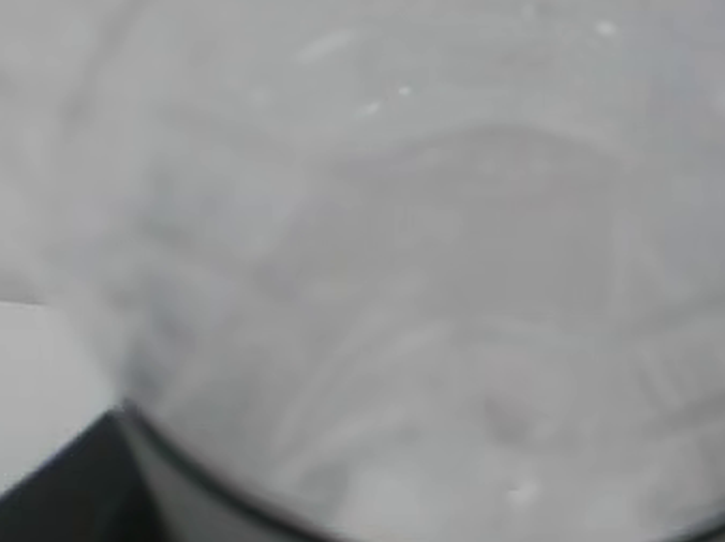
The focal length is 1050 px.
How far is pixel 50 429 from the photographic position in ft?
1.434

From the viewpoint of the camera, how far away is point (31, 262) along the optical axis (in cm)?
49.9

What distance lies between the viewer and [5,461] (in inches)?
16.74

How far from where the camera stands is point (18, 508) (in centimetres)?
8.5

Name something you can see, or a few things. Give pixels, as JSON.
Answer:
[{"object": "clear ribbed bottle", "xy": [507, 290]}]

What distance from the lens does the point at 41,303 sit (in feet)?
1.677

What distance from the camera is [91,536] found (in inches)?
3.29

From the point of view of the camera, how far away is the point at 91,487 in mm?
89
